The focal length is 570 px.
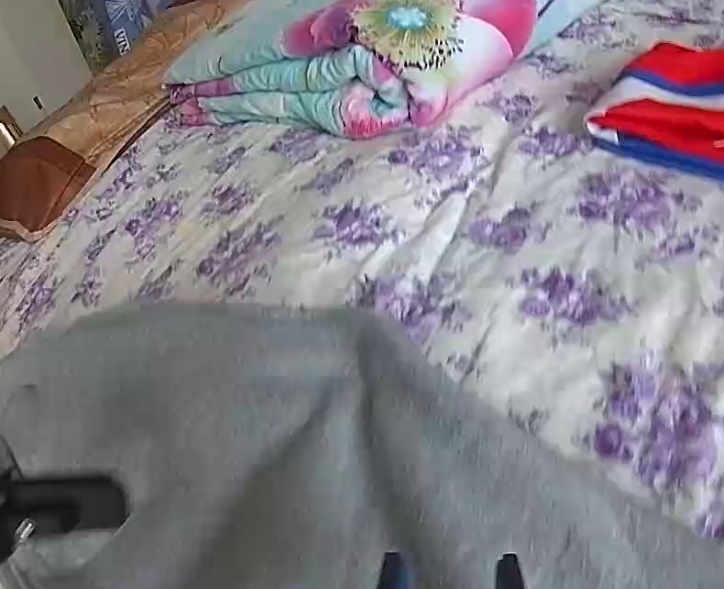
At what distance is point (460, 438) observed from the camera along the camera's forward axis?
0.217m

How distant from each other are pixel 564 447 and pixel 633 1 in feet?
1.900

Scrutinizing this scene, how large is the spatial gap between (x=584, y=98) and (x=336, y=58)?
0.211 meters

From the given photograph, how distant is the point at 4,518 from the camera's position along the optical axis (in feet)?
0.477

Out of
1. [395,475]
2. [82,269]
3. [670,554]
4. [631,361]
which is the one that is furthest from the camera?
[82,269]

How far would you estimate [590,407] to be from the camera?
0.238 metres

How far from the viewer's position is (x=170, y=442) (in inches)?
10.69

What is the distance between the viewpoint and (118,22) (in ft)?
4.309

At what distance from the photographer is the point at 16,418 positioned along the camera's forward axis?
291 millimetres

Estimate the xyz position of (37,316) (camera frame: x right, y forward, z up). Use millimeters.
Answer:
(-321, 493, -2)

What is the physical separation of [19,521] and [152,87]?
2.419 ft

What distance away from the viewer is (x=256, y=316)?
1.006 ft

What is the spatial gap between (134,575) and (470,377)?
7.75 inches

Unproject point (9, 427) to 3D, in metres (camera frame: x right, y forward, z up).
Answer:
(-0.218, 0.291, -0.065)

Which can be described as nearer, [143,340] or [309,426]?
[309,426]

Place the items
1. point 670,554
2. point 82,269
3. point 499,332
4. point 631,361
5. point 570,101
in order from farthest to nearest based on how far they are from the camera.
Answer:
point 82,269 → point 570,101 → point 499,332 → point 631,361 → point 670,554

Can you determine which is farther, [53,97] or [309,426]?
[53,97]

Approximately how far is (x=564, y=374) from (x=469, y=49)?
305 millimetres

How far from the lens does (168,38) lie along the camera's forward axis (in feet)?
2.669

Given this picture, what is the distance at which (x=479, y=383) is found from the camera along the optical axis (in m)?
0.271

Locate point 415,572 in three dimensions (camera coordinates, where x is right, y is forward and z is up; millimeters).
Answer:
(18, 188, -100)

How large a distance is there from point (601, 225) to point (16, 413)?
37.1cm

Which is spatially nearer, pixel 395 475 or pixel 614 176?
pixel 395 475
